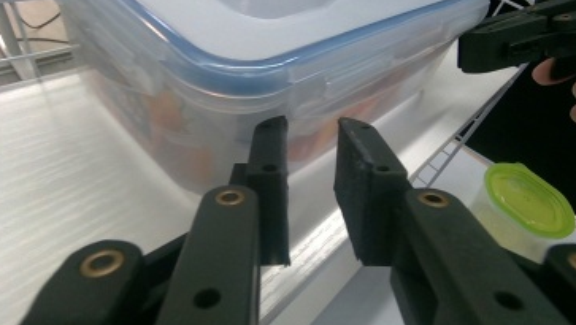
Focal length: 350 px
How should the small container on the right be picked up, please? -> Gently, by its sides, keeping it upright.
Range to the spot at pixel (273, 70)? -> Maybe 10.1 cm.
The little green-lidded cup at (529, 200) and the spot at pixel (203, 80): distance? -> Around 43.5 cm.
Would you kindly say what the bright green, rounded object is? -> A container's lid.
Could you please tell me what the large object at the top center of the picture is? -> It is a clear plastic storage container with a lid.
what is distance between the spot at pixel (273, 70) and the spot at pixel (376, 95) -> It comes to 10.1 cm.
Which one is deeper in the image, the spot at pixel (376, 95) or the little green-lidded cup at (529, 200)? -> The little green-lidded cup at (529, 200), it's more distant.
